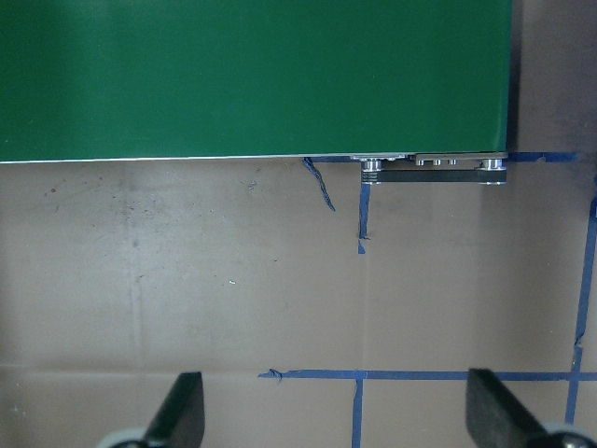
depth from camera for point (147, 50)
Answer in centimeters.

37.0 centimetres.

Camera distance of point (369, 120)? Answer in centimeters.

The camera is 37.2 centimetres from point (369, 120).

how far is point (147, 50) from point (256, 69) in real life
Answer in centimeters.

approx 9.5 centimetres

From where this photo was taken, how far away is point (140, 201)? Answer in centimeters.

It's roughly 46.1 centimetres from the lens.

